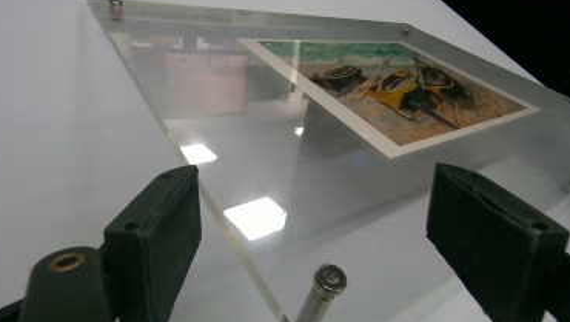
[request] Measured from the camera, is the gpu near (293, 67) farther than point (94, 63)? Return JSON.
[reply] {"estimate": null}
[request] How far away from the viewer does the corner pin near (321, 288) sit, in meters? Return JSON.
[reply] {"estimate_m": 0.068}
